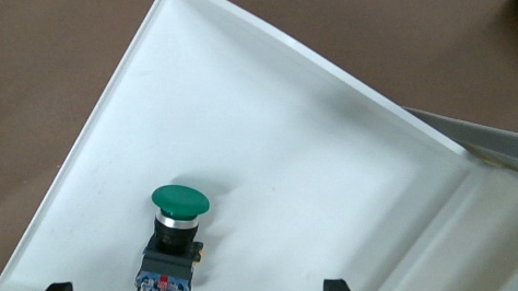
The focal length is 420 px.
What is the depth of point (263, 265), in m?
0.310
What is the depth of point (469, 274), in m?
0.234
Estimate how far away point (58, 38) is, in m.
0.352
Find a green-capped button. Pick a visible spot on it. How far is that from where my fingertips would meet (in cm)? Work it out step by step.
Where the fingertips would meet: pixel (198, 288), depth ≈ 16.4 cm
Green-capped button: pixel (178, 202), depth ≈ 27.6 cm
Ahead = object depth - fingertip depth = 27.6 - 16.4 = 11.2 cm
Right of the fingertips ≈ -2.0 cm
Down from the fingertips ≈ -1.5 cm
Distance = √(ahead² + right² + down²) = √(11.2² + (-2.0)² + (-1.5)²) = 11.5 cm
